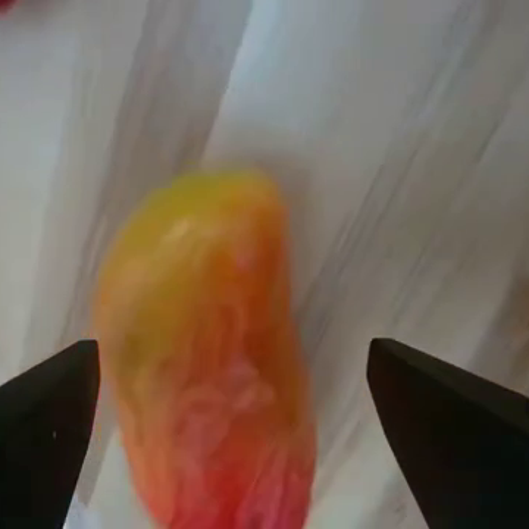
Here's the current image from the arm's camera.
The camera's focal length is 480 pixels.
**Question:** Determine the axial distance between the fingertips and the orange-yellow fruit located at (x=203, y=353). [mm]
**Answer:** About 6 mm.

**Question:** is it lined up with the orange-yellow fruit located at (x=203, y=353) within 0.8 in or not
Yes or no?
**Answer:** yes

